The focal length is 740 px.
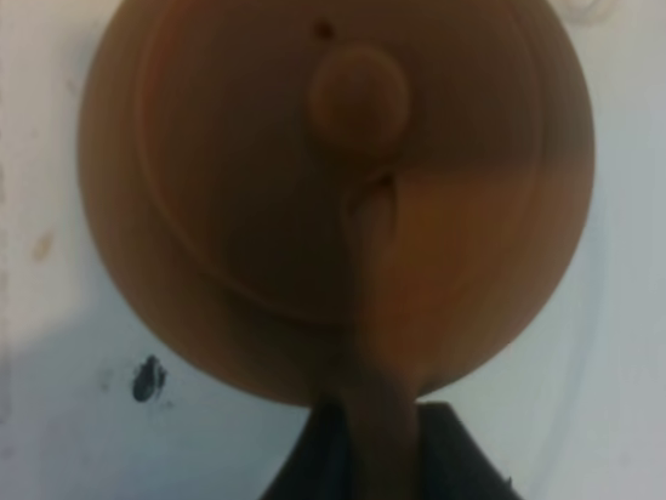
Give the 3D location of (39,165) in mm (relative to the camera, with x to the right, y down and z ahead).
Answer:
(-67, -19, 174)

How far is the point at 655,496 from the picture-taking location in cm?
37.9

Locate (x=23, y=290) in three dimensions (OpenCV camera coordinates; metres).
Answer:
(-0.072, 0.010, 0.177)

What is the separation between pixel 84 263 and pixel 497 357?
162mm

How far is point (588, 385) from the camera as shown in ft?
1.053

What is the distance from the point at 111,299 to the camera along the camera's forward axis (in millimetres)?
189

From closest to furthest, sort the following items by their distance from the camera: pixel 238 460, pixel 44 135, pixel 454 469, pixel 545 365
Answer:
pixel 454 469, pixel 44 135, pixel 238 460, pixel 545 365

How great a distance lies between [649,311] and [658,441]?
0.074m

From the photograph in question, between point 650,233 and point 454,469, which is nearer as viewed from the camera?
point 454,469

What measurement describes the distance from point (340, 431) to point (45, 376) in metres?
0.107

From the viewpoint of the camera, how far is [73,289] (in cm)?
18.4

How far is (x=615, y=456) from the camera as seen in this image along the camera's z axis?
13.64 inches

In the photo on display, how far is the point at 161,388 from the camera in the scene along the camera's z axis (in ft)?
0.664

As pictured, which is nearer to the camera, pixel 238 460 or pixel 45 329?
pixel 45 329

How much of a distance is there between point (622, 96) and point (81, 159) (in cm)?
21.6

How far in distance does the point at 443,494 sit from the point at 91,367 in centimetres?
12.5

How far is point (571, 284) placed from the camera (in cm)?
30.0

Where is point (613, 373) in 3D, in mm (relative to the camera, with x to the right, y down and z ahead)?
(126, 55, 331)

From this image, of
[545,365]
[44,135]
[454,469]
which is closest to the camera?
[454,469]

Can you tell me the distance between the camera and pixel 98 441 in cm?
19.5

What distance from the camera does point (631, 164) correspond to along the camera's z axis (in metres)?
0.309

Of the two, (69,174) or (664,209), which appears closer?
(69,174)

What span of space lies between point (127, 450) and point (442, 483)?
5.14 inches
